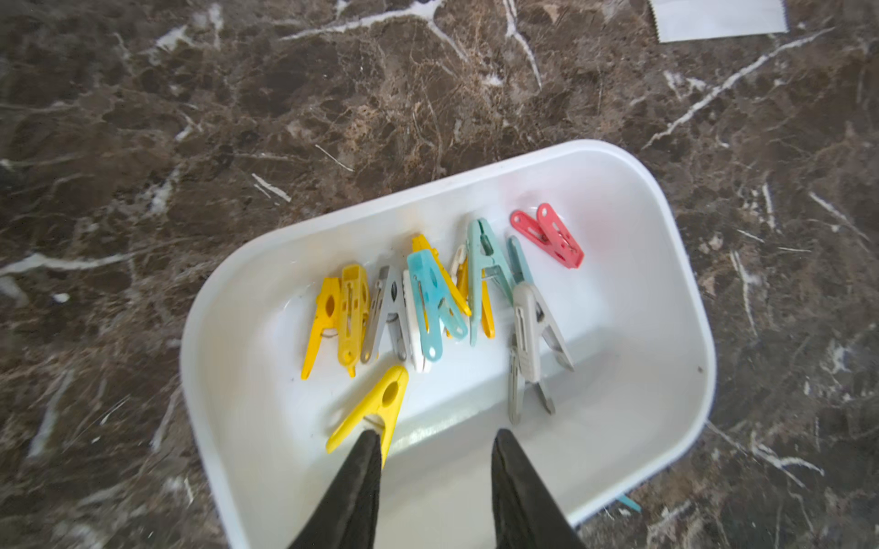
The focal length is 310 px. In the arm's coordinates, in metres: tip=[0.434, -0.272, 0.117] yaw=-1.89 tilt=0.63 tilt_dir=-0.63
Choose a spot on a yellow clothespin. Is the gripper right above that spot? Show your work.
Yellow clothespin: pixel (375, 409)
Spot straight below the gripper: (402, 385)
Offset right in the image ≈ -0.016 m
Offset up in the image ≈ -0.010 m
Image right, in the arm's axes = (cos(yaw), sin(yaw)) = (cos(-1.89), sin(-1.89)) = (-0.314, -0.949)
Image up, in the arm's axes = (-sin(yaw), cos(yaw)) = (0.949, -0.314)
Move = offset right × image right + offset up × image up = -0.016 × (-0.314, -0.949) + (-0.010) × (0.949, -0.314) = (-0.004, 0.018) m
New position = tip + move = (0.434, -0.272) + (-0.004, 0.018) = (0.430, -0.254) m
Distance to move = √((-0.004)² + 0.018²) = 0.018 m
Lined up (within 0.02 m)? 0.018 < 0.02, so yes
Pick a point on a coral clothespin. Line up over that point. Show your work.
Coral clothespin: pixel (547, 235)
Spot straight below the gripper: (402, 385)
Offset right in the image ≈ 0.093 m
Offset up in the image ≈ 0.086 m
Image right, in the arm's axes = (cos(yaw), sin(yaw)) = (cos(-1.89), sin(-1.89)) = (-0.314, -0.949)
Image up, in the arm's axes = (-sin(yaw), cos(yaw)) = (0.949, -0.314)
Move = offset right × image right + offset up × image up = 0.093 × (-0.314, -0.949) + 0.086 × (0.949, -0.314) = (0.052, -0.115) m
New position = tip + move = (0.434, -0.272) + (0.052, -0.115) = (0.486, -0.387) m
Distance to move = √(0.052² + (-0.115)²) = 0.126 m
Already lined up (within 0.02 m)? 0.126 ≥ 0.02, so no
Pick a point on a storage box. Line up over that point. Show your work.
Storage box: pixel (642, 228)
Spot straight below the gripper: (402, 385)
Offset right in the image ≈ 0.135 m
Offset up in the image ≈ 0.085 m
Image right, in the arm's axes = (cos(yaw), sin(yaw)) = (cos(-1.89), sin(-1.89)) = (-0.314, -0.949)
Image up, in the arm's axes = (-sin(yaw), cos(yaw)) = (0.949, -0.314)
Move = offset right × image right + offset up × image up = 0.135 × (-0.314, -0.949) + 0.085 × (0.949, -0.314) = (0.038, -0.155) m
New position = tip + move = (0.434, -0.272) + (0.038, -0.155) = (0.472, -0.427) m
Distance to move = √(0.038² + (-0.155)²) = 0.160 m
Already lined up (within 0.02 m)? 0.160 ≥ 0.02, so no
